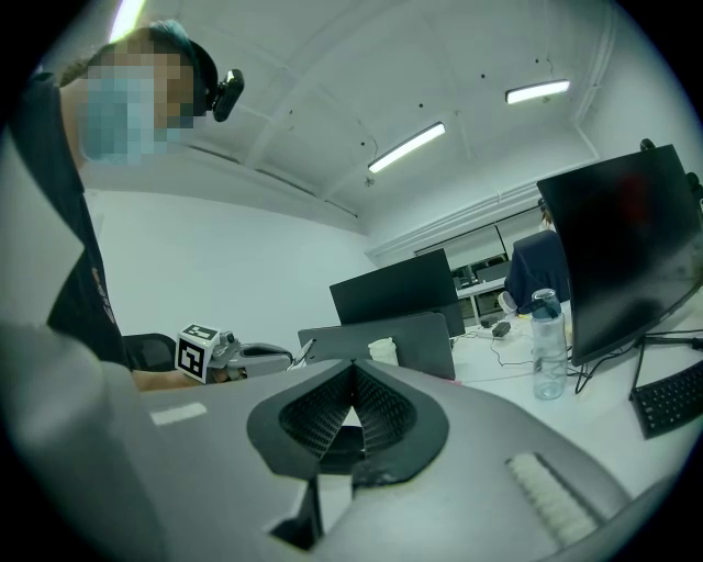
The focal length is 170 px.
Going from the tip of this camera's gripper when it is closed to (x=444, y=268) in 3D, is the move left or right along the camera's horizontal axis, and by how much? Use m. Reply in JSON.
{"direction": "right", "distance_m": 0.357}

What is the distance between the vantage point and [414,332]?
0.519m

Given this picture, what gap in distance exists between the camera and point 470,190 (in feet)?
7.928

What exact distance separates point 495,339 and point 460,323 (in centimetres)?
26.2

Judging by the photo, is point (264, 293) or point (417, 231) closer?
point (264, 293)

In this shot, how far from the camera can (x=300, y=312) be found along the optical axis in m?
1.963

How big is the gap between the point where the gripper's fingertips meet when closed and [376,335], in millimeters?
540

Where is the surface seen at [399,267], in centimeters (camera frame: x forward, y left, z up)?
(69.9, -19.0, 4.8)

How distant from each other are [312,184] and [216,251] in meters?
2.320

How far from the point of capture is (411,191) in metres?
3.142

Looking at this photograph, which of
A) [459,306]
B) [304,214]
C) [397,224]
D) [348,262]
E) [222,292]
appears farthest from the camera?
[397,224]

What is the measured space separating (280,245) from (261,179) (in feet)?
3.920

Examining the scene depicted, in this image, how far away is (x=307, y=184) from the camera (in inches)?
114.11

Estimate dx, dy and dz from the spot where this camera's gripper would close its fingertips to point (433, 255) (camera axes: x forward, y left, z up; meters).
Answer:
(0.514, -0.318, 0.146)

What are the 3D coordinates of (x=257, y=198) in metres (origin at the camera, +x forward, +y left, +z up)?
(2.037, 1.395, 1.150)

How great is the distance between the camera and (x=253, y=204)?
6.394 feet

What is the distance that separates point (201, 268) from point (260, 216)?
1.049m

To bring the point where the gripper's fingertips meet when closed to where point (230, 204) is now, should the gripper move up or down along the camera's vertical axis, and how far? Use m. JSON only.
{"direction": "up", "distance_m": 0.975}

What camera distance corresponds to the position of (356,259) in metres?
3.238

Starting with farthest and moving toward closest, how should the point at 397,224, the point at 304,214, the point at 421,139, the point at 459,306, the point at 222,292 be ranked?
the point at 397,224 > the point at 304,214 > the point at 421,139 > the point at 222,292 > the point at 459,306

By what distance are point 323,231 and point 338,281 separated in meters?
0.946

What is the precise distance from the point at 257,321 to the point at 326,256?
4.870ft

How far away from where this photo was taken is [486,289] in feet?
6.976

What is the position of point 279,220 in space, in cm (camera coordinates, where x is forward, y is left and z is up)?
(220.8, 109.5, 84.7)

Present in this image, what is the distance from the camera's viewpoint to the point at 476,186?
7.674ft

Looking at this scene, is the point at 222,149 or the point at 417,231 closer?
the point at 222,149

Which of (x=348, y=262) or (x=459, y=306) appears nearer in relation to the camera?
(x=459, y=306)
